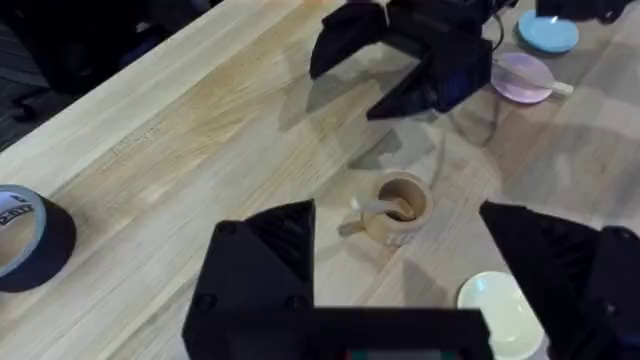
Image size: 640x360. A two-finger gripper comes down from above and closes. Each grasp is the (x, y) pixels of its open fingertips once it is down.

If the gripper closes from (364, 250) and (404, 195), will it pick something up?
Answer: No

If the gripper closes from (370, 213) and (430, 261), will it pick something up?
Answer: No

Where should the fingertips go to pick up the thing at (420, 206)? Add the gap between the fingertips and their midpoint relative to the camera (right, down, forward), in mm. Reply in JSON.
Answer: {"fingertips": [[360, 191], [431, 231]], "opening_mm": 79, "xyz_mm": [77, 27, 361]}

